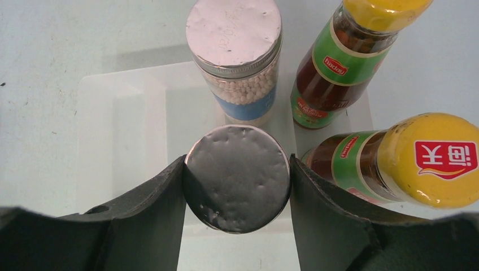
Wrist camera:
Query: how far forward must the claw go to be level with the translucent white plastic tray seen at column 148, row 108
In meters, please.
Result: About 0.137 meters
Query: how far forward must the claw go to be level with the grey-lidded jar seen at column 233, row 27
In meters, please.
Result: About 0.056 meters
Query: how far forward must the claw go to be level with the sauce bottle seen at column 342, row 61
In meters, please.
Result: About 0.034 meters
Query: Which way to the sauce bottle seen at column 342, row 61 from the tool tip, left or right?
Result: Right
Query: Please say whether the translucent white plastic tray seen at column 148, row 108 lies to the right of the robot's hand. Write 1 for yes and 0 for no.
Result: 0
